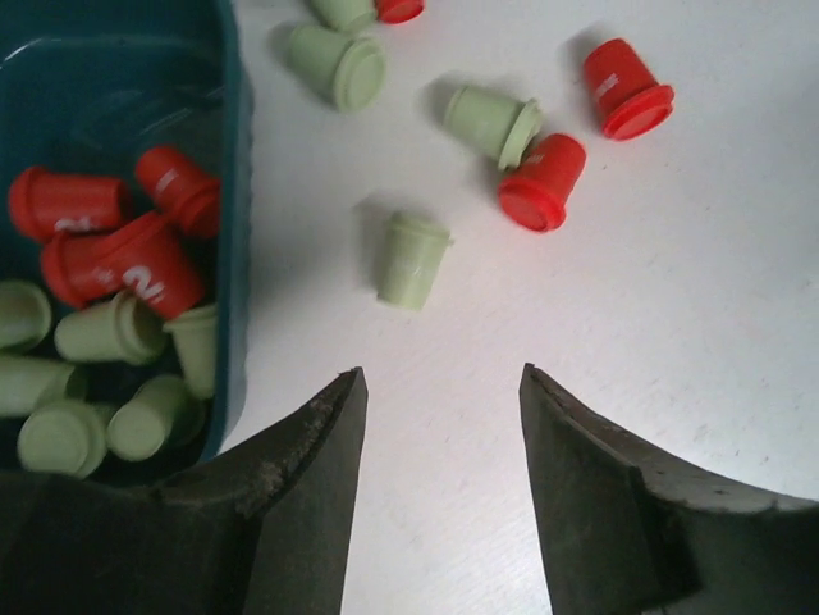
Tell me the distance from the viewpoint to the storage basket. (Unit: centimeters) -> 20.5 centimeters
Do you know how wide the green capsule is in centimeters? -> 2.6 centimeters
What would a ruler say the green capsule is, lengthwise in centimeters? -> 4.3 centimeters
